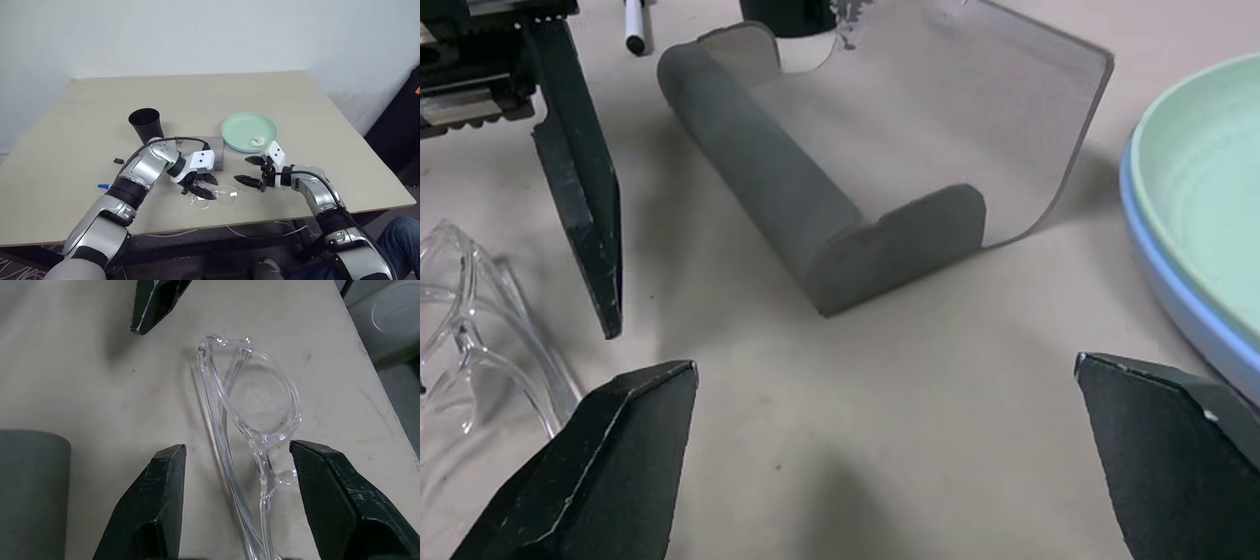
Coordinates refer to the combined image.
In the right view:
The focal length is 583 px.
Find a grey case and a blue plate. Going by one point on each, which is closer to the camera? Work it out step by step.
Grey case: pixel (871, 125), depth ≈ 22.8 cm
Blue plate: pixel (1182, 325), depth ≈ 14.5 cm
Comparison: 14.5 < 22.8
Closer to the camera: blue plate
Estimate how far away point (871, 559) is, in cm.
11.8
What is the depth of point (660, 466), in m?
0.09
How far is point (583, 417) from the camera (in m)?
0.07
